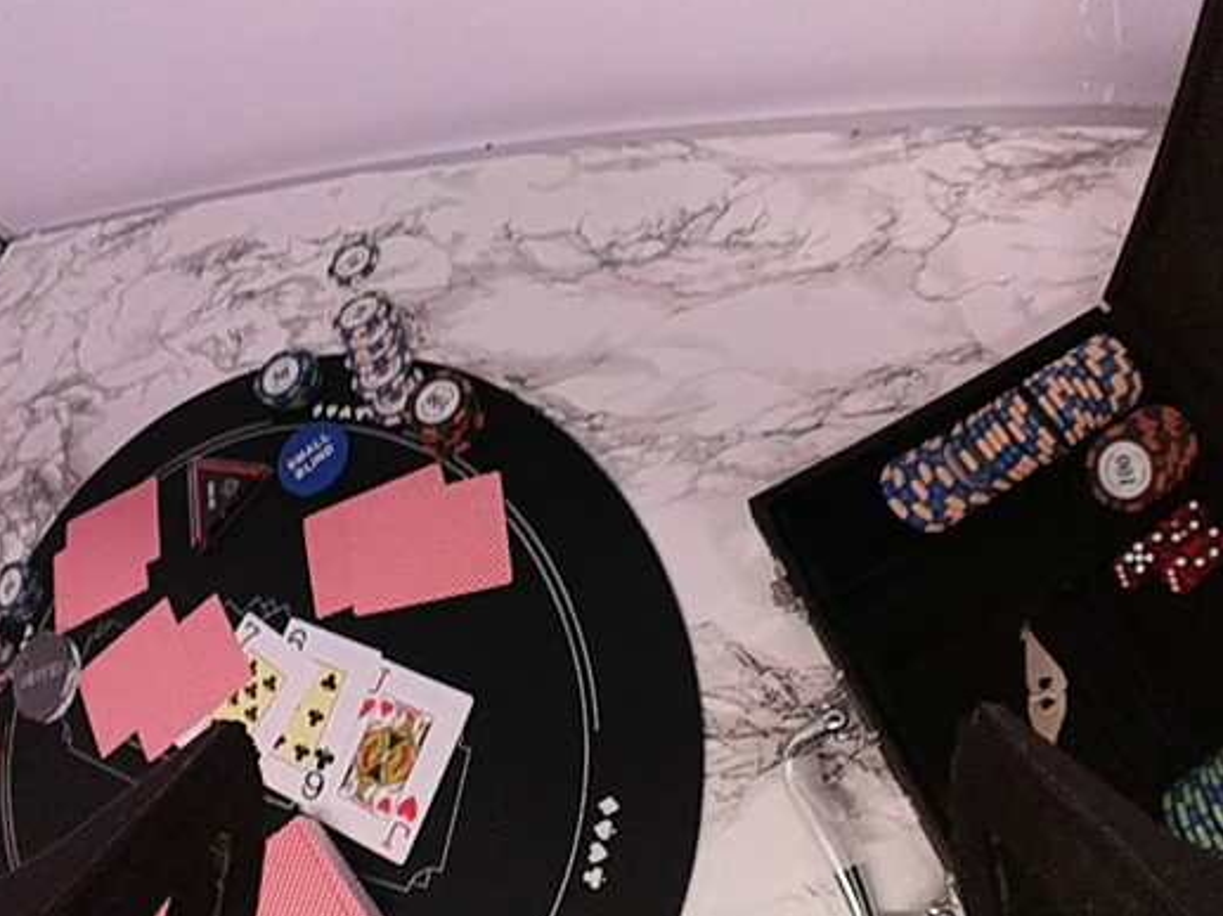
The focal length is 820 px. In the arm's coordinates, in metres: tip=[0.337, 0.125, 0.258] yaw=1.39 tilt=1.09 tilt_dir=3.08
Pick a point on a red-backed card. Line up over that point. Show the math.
Red-backed card: at (436, 550)
Spot straight below the gripper: (749, 837)
Error right in the picture: about -0.147 m
Error up in the picture: about 0.146 m
Picture right, in the arm's axes = (cos(yaw), sin(yaw)) = (cos(1.39), sin(1.39)) = (0.180, 0.984)
Picture up, in the arm's axes = (-sin(yaw), cos(yaw)) = (-0.984, 0.180)
Move = error right * picture right + error up * picture up = -0.147 * (0.180, 0.984) + 0.146 * (-0.984, 0.180) = (-0.170, -0.118) m
Target = tip + move = (0.337, 0.125) + (-0.170, -0.118) = (0.167, 0.007) m
Distance to move = sqrt((-0.170)^2 + (-0.118)^2) = 0.207 m
Lined up before the move (within 0.02 m)? 0.207 >= 0.02, so no
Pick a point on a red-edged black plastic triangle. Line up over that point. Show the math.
Red-edged black plastic triangle: at (221, 484)
Spot straight below the gripper: (749, 837)
Error right in the picture: about -0.301 m
Error up in the picture: about 0.199 m
Picture right, in the arm's axes = (cos(yaw), sin(yaw)) = (cos(1.39), sin(1.39)) = (0.180, 0.984)
Picture up, in the arm's axes = (-sin(yaw), cos(yaw)) = (-0.984, 0.180)
Move = error right * picture right + error up * picture up = -0.301 * (0.180, 0.984) + 0.199 * (-0.984, 0.180) = (-0.250, -0.260) m
Target = tip + move = (0.337, 0.125) + (-0.250, -0.260) = (0.087, -0.135) m
Distance to move = sqrt((-0.250)^2 + (-0.260)^2) = 0.361 m
Lined up before the move (within 0.02 m)? 0.361 >= 0.02, so no
